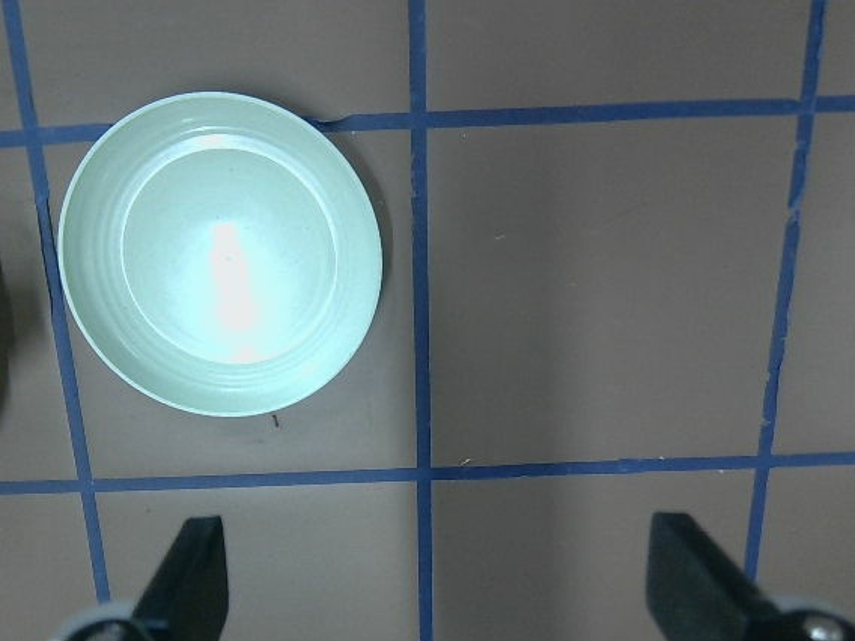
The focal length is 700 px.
Measured across, the plate at (220, 262) comes to 196 millimeters.
The estimated depth of the plate at (220, 262) from the camera is 447 millimeters.
